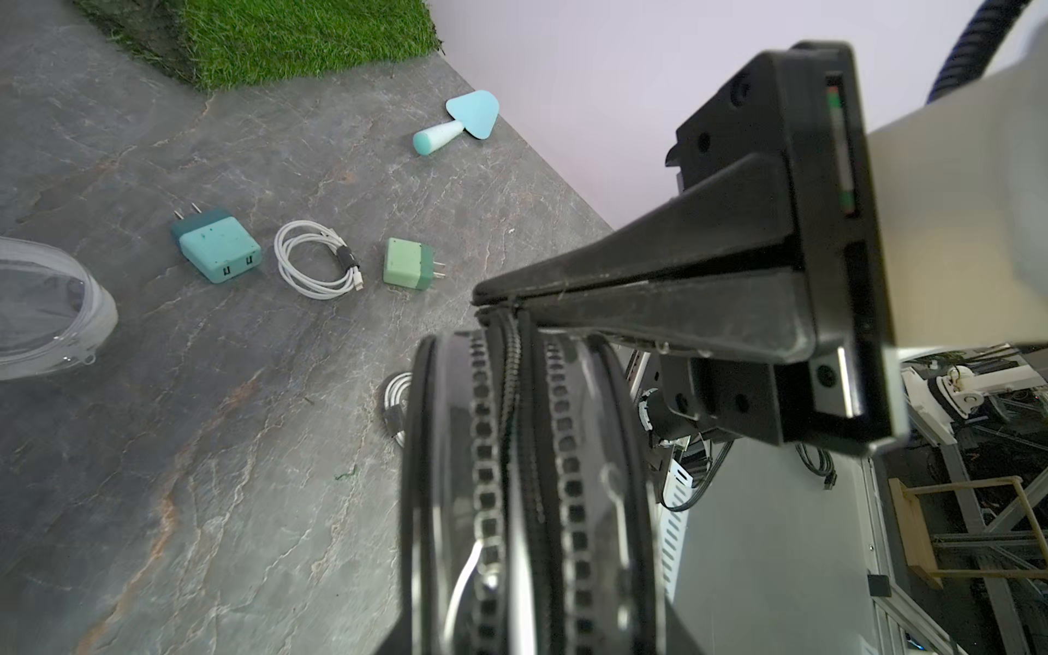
<question>Teleop here, how wide is the green adapter at x=408, y=269 so I can set the jaws, in inches? Reply in plain English.</question>
<answer>Somewhere near 2.0 inches.</answer>
<question>I'm wondering how far the green adapter at x=408, y=269 is from the teal adapter at x=218, y=249. (Unit: inches) Reply in plain English.</question>
<answer>About 5.8 inches.</answer>
<question>Can you tell how far the teal adapter at x=218, y=249 is from the camera, in inches? Reply in plain English.</question>
<answer>Looks like 11.4 inches.</answer>
